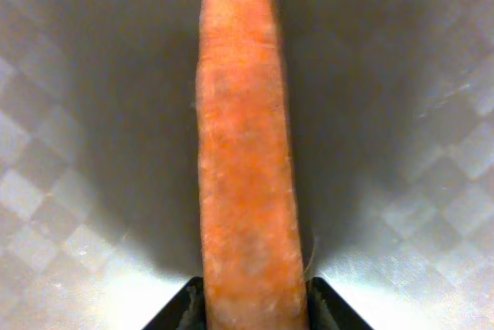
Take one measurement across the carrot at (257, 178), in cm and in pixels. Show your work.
Actual size ~ 2.3 cm
Opposite edges: (199, 182), (291, 176)
Size in pixels = sqrt((291 - 199)**2 + (182 - 176)**2) = 92 px
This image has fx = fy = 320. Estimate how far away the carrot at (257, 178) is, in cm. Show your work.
Distance = focal length * actual size / size in pixels = 320 * 2.3 / 92 = 8.0 cm
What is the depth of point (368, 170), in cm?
9.2
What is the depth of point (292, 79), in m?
0.085
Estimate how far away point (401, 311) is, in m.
0.106
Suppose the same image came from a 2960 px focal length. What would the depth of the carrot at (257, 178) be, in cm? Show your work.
Distance = focal length * actual size / size in pixels = 2960 * 2.3 / 92 = 74.0 cm
